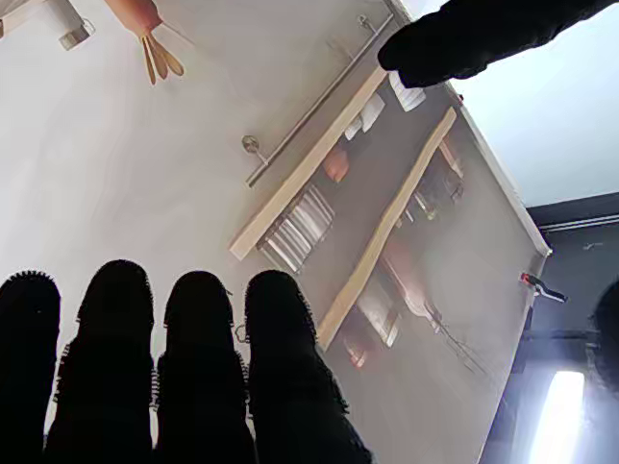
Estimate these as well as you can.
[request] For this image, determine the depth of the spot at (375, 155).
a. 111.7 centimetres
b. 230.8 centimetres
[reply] a
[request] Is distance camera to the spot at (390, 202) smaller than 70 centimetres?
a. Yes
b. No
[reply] b
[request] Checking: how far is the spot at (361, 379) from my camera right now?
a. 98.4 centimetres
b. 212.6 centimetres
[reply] a
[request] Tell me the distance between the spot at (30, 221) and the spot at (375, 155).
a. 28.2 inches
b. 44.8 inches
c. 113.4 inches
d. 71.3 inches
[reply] a
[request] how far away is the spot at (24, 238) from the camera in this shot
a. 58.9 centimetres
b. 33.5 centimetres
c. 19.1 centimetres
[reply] a
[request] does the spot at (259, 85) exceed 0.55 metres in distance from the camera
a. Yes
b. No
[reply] a
